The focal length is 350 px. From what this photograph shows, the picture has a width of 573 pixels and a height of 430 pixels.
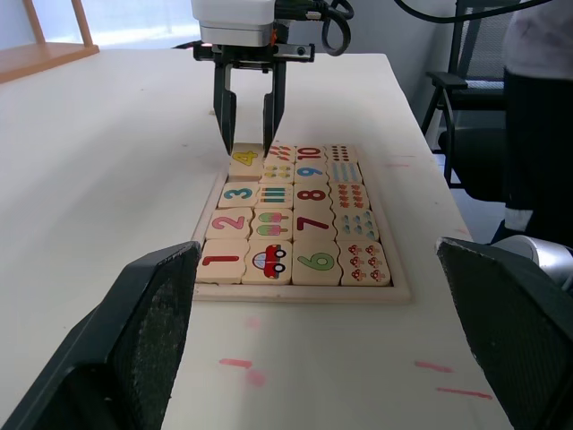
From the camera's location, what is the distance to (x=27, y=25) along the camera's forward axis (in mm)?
830

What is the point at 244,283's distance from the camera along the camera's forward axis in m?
0.20

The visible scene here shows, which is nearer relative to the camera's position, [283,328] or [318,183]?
[283,328]

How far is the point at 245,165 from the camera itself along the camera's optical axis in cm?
31.0

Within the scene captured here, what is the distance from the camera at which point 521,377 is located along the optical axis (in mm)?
67

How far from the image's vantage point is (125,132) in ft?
1.26

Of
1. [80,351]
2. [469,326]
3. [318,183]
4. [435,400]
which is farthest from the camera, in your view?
[318,183]

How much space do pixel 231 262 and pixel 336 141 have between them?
20.4 centimetres

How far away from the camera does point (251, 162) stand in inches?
12.38

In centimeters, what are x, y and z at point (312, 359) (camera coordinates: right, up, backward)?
(1.2, -6.7, -16.3)

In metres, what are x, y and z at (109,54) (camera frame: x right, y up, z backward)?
(-0.372, 0.337, -0.736)

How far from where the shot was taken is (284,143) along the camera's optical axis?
359 mm

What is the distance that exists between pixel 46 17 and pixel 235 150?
76.8 cm

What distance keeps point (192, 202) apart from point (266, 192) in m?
0.06

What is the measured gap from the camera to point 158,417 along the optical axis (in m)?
0.07

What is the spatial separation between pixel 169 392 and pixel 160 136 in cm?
33.5

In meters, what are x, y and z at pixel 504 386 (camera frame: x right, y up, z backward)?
(0.046, -0.036, -0.073)

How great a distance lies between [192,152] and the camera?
34.0cm

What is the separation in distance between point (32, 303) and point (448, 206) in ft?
0.91

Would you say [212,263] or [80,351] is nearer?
[80,351]

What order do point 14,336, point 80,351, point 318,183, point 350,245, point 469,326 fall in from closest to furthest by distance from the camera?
point 80,351, point 469,326, point 14,336, point 350,245, point 318,183

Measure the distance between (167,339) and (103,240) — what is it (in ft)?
0.60

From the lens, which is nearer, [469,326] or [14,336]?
[469,326]
